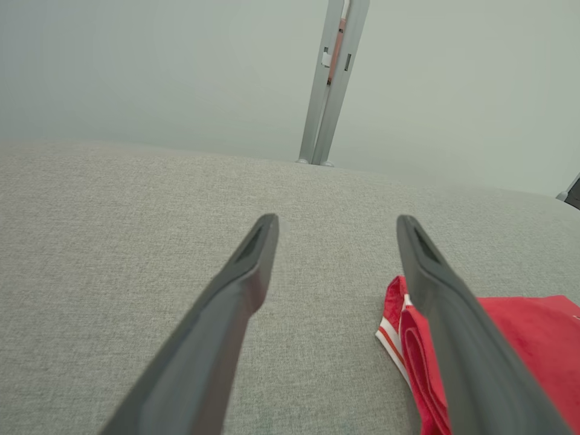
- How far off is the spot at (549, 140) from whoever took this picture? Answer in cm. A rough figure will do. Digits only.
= 81
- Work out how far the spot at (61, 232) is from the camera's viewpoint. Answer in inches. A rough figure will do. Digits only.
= 10
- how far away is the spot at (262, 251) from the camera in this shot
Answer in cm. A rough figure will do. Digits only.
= 9
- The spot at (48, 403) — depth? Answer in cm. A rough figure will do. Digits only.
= 17
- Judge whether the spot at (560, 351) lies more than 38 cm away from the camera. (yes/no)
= no
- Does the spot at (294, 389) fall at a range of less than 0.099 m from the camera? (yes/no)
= no
